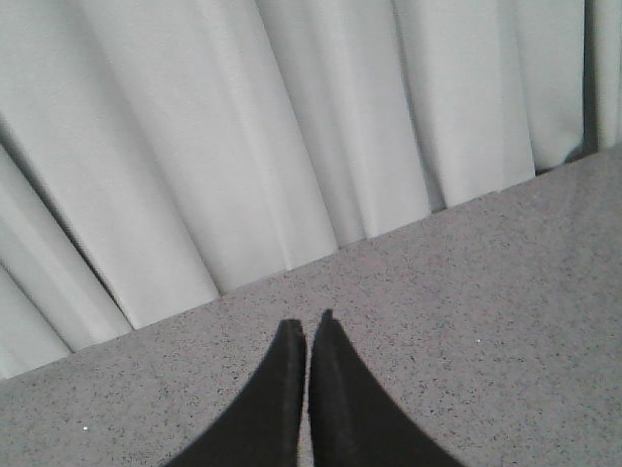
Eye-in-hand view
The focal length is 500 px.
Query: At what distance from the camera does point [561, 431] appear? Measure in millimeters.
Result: The depth is 395 mm.
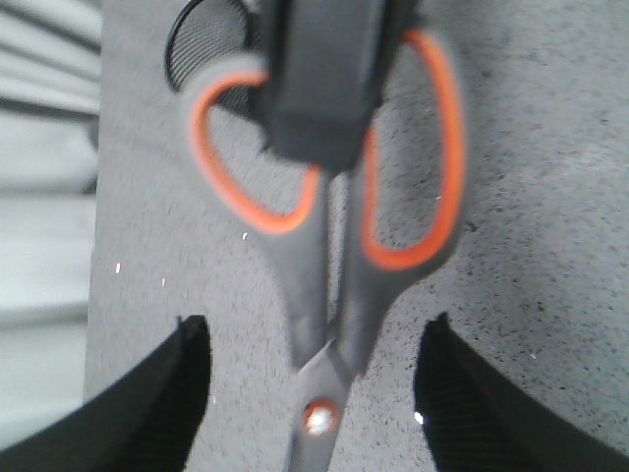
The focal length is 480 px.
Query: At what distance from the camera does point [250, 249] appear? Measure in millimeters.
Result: The depth is 432 mm.
